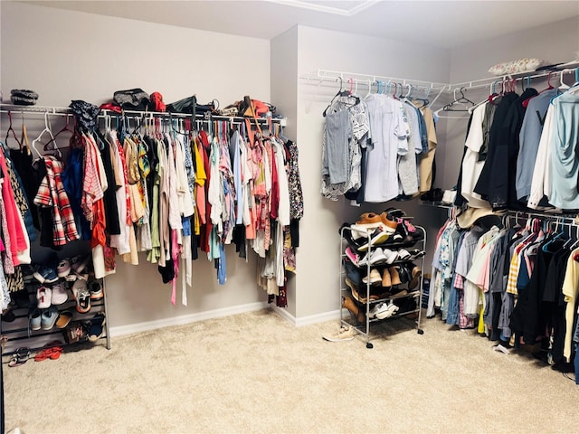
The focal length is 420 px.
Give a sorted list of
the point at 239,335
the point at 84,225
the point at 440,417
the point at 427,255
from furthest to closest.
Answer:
the point at 427,255 → the point at 239,335 → the point at 84,225 → the point at 440,417

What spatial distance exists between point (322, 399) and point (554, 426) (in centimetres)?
122

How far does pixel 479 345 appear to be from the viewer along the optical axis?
315cm

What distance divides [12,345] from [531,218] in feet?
12.5

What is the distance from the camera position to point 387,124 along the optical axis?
10.3ft

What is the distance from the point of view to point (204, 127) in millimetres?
3361

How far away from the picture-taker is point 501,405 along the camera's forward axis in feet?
7.87

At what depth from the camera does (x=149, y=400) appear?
2461 millimetres

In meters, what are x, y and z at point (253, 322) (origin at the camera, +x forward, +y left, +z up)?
(3.59, 0.30, -0.89)

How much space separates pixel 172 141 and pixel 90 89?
73cm

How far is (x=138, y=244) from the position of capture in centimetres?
300

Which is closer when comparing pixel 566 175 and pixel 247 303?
pixel 566 175

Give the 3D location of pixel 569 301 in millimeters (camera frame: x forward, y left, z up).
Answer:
(2586, -1704, -515)

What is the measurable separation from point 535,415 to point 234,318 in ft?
7.45

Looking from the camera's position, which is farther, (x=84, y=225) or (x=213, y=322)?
(x=213, y=322)

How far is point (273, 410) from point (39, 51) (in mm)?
2792

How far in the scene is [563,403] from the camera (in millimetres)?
2418

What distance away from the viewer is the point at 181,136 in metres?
3.02

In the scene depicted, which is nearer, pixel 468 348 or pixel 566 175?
pixel 566 175

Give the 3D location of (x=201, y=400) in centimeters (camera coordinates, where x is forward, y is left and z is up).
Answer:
(246, 51, -107)

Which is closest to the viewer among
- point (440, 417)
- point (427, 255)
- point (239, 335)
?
point (440, 417)

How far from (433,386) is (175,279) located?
2011 mm

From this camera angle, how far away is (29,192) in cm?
264
